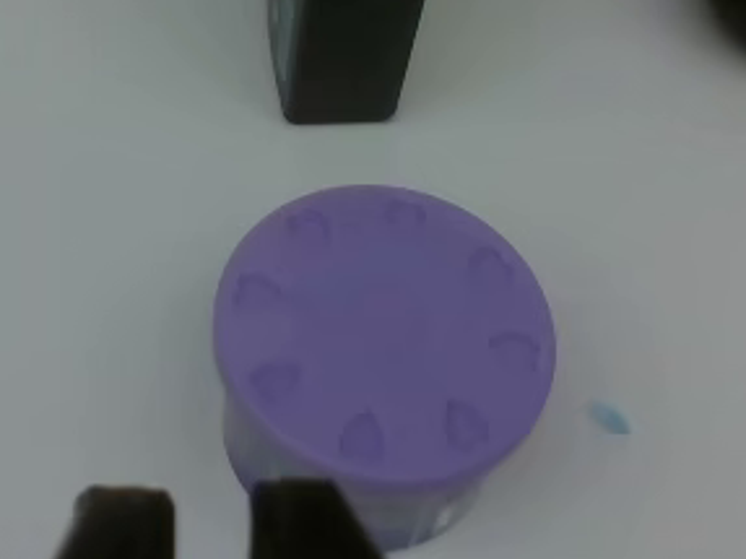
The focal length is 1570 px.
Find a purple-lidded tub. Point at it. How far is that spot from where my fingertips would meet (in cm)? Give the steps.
Where the fingertips would meet: pixel (213, 537), depth ≈ 12.4 cm
Purple-lidded tub: pixel (383, 331), depth ≈ 35.1 cm
Forward = object depth - fingertip depth = 35.1 - 12.4 = 22.7 cm
Right of the fingertips ≈ 4.4 cm
Down from the fingertips ≈ 1.0 cm
Distance = √(forward² + right² + down²) = √(22.7² + 4.4² + 1.0²) = 23.1 cm
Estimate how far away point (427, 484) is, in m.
0.332
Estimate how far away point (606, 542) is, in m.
0.379
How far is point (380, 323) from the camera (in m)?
0.352
